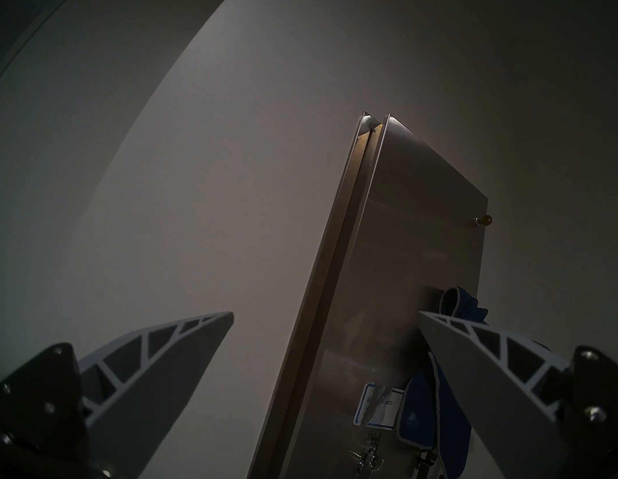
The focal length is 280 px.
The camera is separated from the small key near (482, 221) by 515 millimeters.
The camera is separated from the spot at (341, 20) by 485 millimeters.
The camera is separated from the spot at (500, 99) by 748 millimeters.
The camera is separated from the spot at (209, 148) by 352 millimeters.
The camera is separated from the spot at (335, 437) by 329 millimeters.
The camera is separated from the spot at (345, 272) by 362 millimeters.
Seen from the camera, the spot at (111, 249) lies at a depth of 290 millimeters.
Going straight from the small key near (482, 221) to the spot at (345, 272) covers 340 millimeters.
